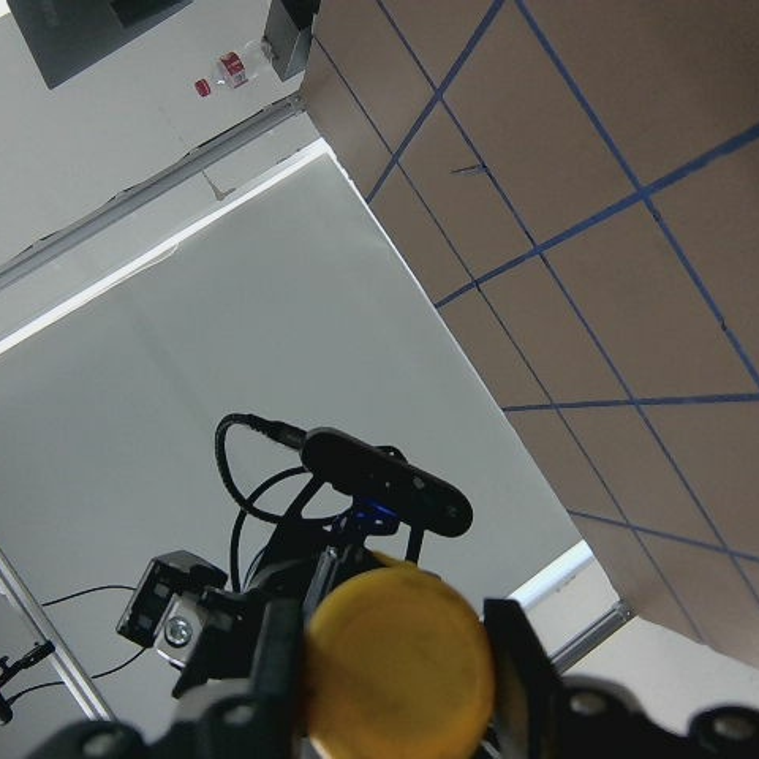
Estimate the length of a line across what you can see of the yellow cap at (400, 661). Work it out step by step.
Physical span ~ 3.5 cm
Edges: (305, 661), (490, 661)
Apparent span = 490 - 305 = 185 px
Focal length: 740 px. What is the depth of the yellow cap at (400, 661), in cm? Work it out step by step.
Distance = focal length * physical span / apparent span = 740 * 3.5 / 185 = 14.0 cm
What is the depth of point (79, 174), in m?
2.265
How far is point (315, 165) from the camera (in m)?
2.167
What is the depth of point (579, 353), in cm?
102.7
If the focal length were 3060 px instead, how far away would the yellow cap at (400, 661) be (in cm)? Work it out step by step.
Distance = focal length * physical span / apparent span = 3060 * 3.5 / 185 = 57.9 cm
